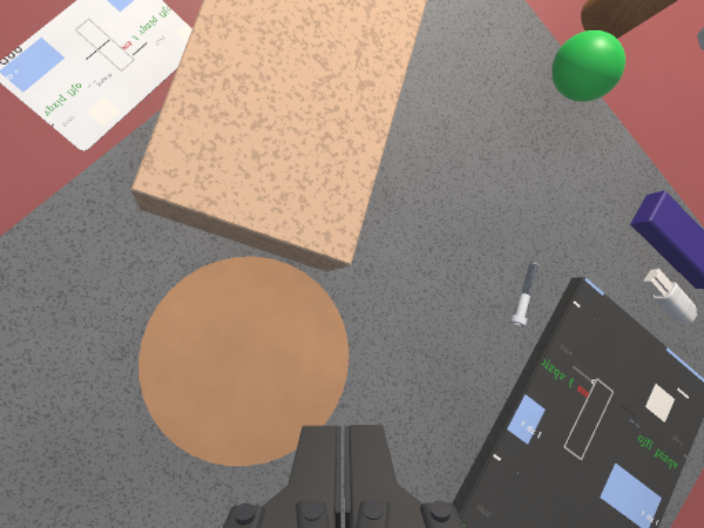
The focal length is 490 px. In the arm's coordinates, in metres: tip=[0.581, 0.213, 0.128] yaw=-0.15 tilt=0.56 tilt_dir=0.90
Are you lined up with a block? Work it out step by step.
Block: pixel (673, 235)
Going straight down, the gripper lands at: (276, 385)
Error right in the image ≈ 0.263 m
Error up in the image ≈ 0.085 m
Image right, in the arm's axes = (cos(yaw), sin(yaw)) = (cos(-0.15), sin(-0.15)) = (0.989, -0.149)
Image up, in the arm's axes = (-sin(yaw), cos(yaw)) = (0.149, 0.989)
Move = error right × image right + error up × image up = 0.263 × (0.989, -0.149) + 0.085 × (0.149, 0.989) = (0.273, 0.045) m
Goal = tip + move = (0.581, 0.213) + (0.273, 0.045) = (0.854, 0.258) m
Length of the move = √(0.273² + 0.045²) = 0.277 m
Lined up (within 0.02 m)? 0.277 ≥ 0.02, so no
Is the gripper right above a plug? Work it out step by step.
Plug: pixel (670, 297)
Going straight down, the gripper lands at: (276, 385)
Error right in the image ≈ 0.262 m
Error up in the image ≈ 0.044 m
Image right, in the arm's axes = (cos(yaw), sin(yaw)) = (cos(-0.15), sin(-0.15)) = (0.989, -0.149)
Image up, in the arm's axes = (-sin(yaw), cos(yaw)) = (0.149, 0.989)
Move = error right × image right + error up × image up = 0.262 × (0.989, -0.149) + 0.044 × (0.149, 0.989) = (0.266, 0.004) m
Goal = tip + move = (0.581, 0.213) + (0.266, 0.004) = (0.847, 0.217) m
Length of the move = √(0.266² + 0.004²) = 0.266 m
Lined up (within 0.02 m)? 0.266 ≥ 0.02, so no
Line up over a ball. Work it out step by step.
Ball: pixel (589, 66)
Going straight down, the gripper lands at: (276, 385)
Error right in the image ≈ 0.182 m
Error up in the image ≈ 0.181 m
Image right, in the arm's axes = (cos(yaw), sin(yaw)) = (cos(-0.15), sin(-0.15)) = (0.989, -0.149)
Image up, in the arm's axes = (-sin(yaw), cos(yaw)) = (0.149, 0.989)
Move = error right × image right + error up × image up = 0.182 × (0.989, -0.149) + 0.181 × (0.149, 0.989) = (0.207, 0.152) m
Goal = tip + move = (0.581, 0.213) + (0.207, 0.152) = (0.788, 0.365) m
Length of the move = √(0.207² + 0.152²) = 0.257 m
Lined up before moving (within 0.02 m)? 0.257 ≥ 0.02, so no
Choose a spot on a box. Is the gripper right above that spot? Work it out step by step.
Box: pixel (281, 123)
Going straight down, the gripper lands at: (276, 385)
Error right in the image ≈ -0.004 m
Error up in the image ≈ 0.123 m
Image right, in the arm's axes = (cos(yaw), sin(yaw)) = (cos(-0.15), sin(-0.15)) = (0.989, -0.149)
Image up, in the arm's axes = (-sin(yaw), cos(yaw)) = (0.149, 0.989)
Move = error right × image right + error up × image up = -0.004 × (0.989, -0.149) + 0.123 × (0.149, 0.989) = (0.014, 0.122) m
Goal = tip + move = (0.581, 0.213) + (0.014, 0.122) = (0.595, 0.335) m
Length of the move = √(0.014² + 0.122²) = 0.123 m
Lined up (within 0.02 m)? 0.123 ≥ 0.02, so no
